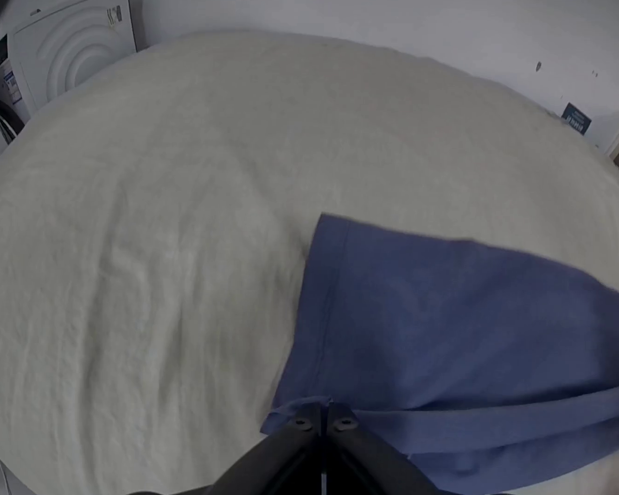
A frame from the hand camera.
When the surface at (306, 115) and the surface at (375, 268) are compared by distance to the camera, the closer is the surface at (375, 268).
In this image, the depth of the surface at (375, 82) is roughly 37.9 cm.
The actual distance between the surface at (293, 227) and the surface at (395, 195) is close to 9.0 cm.
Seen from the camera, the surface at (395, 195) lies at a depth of 20.7 cm.
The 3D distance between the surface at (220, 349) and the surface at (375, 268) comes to 10.3 cm.
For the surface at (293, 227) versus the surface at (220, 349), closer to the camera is the surface at (220, 349).
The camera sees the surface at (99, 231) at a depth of 16.8 cm.
